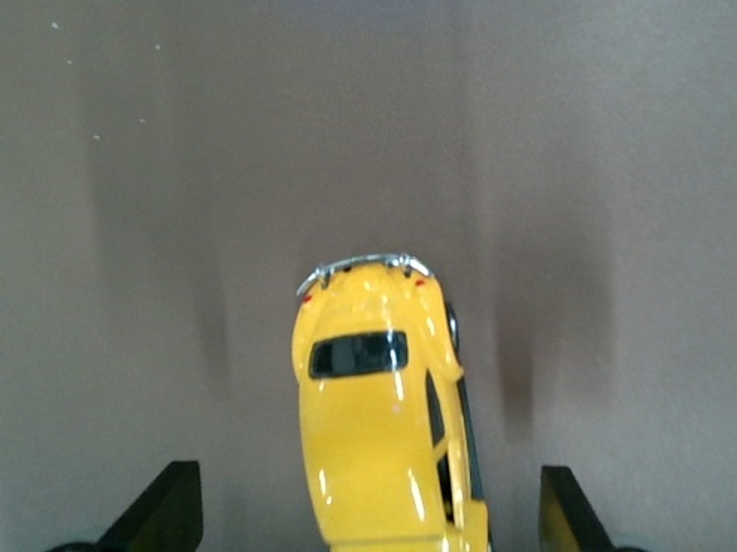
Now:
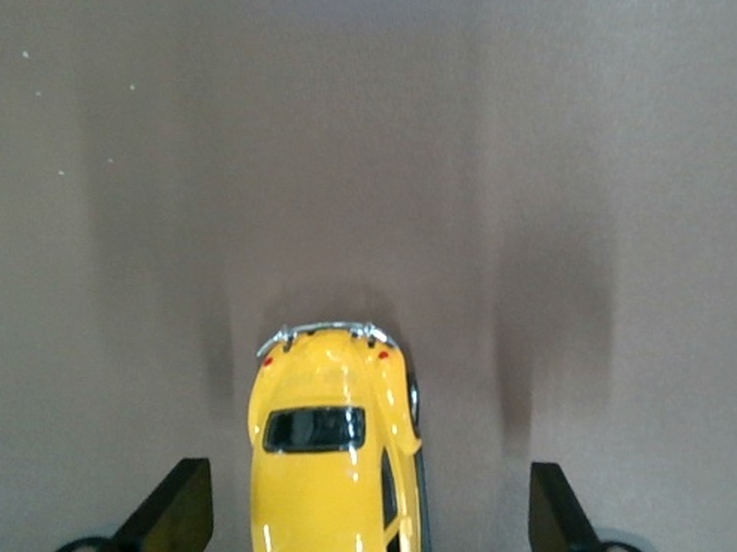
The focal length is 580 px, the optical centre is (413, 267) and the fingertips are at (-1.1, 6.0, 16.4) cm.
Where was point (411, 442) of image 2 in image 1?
[453, 368]
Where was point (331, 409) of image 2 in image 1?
[373, 335]
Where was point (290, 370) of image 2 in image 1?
[329, 304]
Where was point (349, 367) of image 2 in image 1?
[388, 296]
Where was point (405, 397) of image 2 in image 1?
[444, 324]
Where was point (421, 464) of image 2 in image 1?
[464, 394]
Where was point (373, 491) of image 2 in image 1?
[420, 409]
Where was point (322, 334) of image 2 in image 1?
[358, 269]
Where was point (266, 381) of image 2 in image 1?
[307, 317]
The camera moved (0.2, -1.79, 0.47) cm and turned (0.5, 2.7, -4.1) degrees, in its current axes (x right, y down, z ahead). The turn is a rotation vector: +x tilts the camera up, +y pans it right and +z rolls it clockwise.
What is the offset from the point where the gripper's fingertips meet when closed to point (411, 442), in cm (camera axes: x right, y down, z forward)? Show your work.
Match in image 1: (453, 368)
Lens distortion: small
Without the rotation = (453, 368) rotated by (-0.5, -2.7, 4.1) degrees = (418, 375)
Parallax in y = 375 - 442 = -67 px
Pixels from centre = 375 - 267 = 108 px
Depth = (focal length × move down - pixels from centre × move ahead) / parallax = (580 × (-1.79) - 108 × 0.47) / (-67) = (-1038.2 - 50.76) / (-67) = -1088.96 / (-67) = 16.3 cm
Right of the camera = (x - centre x) × depth / focal length = (411 - 413) × 16.3 / 580 = -0.1 cm
Down from the camera = (y - centre y) × depth / focal length = (442 - 267) × 16.3 / 580 = 4.9 cm
From the fingertips = (right, down, depth) - fingertips = (-0.1, 4.9, 16.3) - (-1.1, 6.0, 16.4) = (1.0, -1.1, -0.1) cm
Between the fingers? maybe
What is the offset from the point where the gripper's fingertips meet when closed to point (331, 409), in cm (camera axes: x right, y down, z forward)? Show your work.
Match in image 1: (373, 335)
Lens distortion: small
Without the rotation = (373, 335) rotated by (-0.5, -2.7, 4.1) degrees = (340, 336)
Parallax in y = 336 - 409 = -73 px
Pixels from centre = 336 - 267 = 69 px
Depth = (focal length × move down - pixels from centre × move ahead) / parallax = (580 × (-1.79) - 69 × 0.47) / (-73) = (-1038.2 - 32.43) / (-73) = -1070.63 / (-73) = 14.7 cm
Right of the camera = (x - centre x) × depth / focal length = (331 - 413) × 14.7 / 580 = -2.1 cm
Down from the camera = (y - centre y) × depth / focal length = (409 - 267) × 14.7 / 580 = 3.6 cm
From the fingertips = (right, down, depth) - fingertips = (-2.1, 3.6, 14.7) - (-1.1, 6.0, 16.4) = (-1.0, -2.4, -1.7) cm
Between the fingers? no
